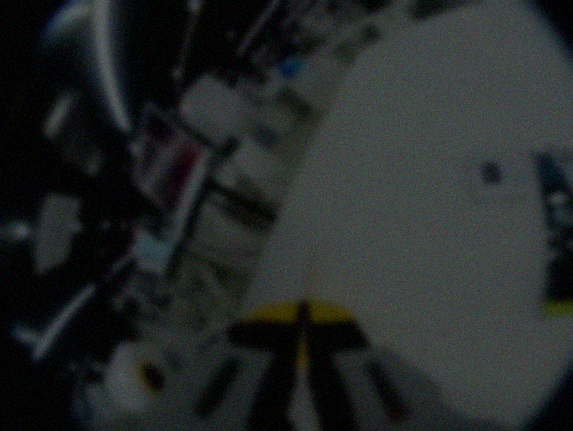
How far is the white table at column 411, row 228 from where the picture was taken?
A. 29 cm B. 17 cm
B
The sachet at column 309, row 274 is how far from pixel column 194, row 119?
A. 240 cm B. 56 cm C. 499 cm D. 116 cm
C
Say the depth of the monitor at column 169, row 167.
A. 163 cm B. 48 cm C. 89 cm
B
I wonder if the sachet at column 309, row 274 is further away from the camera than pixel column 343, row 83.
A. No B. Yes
A
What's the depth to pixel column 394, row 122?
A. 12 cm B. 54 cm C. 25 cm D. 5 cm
C
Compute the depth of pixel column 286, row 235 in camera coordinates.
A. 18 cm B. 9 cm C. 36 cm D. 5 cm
C
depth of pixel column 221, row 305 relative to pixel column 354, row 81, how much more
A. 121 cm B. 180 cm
B
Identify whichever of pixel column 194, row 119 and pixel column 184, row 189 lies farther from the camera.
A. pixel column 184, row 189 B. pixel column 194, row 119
B
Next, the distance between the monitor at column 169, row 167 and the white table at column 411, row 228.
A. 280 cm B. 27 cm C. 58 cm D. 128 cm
C
